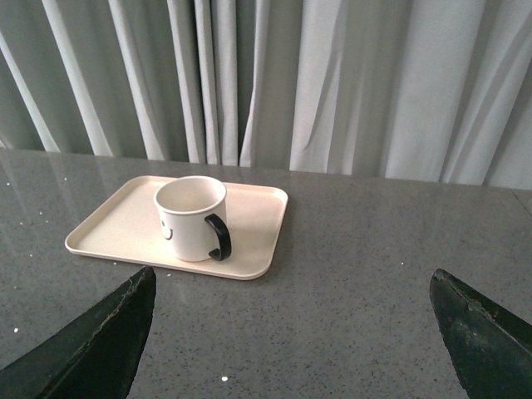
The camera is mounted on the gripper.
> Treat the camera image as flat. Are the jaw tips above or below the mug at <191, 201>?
below
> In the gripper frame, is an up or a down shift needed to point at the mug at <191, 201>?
down
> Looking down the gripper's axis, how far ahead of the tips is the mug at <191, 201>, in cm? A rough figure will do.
35 centimetres
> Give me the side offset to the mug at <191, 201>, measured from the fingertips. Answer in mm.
119 millimetres to the left
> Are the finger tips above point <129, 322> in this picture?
yes
